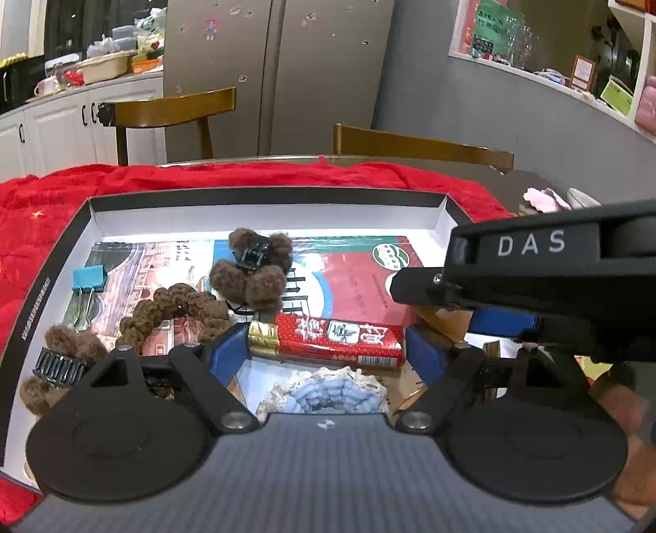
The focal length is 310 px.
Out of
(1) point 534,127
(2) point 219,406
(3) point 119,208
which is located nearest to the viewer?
(2) point 219,406

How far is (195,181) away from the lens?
11.59 inches

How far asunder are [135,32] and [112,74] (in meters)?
0.297

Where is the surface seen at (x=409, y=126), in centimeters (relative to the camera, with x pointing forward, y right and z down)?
(119.7, 34.9, -56.6)

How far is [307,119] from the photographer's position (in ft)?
4.000

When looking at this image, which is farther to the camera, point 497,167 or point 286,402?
point 497,167

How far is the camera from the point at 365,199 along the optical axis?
0.257 meters

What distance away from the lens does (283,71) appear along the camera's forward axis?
105.3cm

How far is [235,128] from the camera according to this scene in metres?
1.136

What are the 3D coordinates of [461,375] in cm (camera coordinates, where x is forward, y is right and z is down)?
(7.9, 3.9, 3.4)

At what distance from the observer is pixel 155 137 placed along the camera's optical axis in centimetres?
130.0

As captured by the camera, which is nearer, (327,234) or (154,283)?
(154,283)

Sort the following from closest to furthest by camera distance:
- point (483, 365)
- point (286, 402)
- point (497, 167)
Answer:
point (483, 365), point (286, 402), point (497, 167)

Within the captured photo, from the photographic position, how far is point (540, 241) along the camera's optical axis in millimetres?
64

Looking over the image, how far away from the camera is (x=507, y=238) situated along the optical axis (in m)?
0.075

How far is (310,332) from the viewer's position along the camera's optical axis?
14.6cm

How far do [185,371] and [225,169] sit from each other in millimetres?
301

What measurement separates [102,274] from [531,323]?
265 millimetres

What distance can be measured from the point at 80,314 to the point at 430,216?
0.970 feet

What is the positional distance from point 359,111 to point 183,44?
81.6 centimetres

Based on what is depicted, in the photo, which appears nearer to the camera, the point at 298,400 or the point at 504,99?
the point at 298,400

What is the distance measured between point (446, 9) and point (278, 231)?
1216mm

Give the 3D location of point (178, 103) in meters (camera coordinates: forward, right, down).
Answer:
(0.735, -0.436, -0.452)
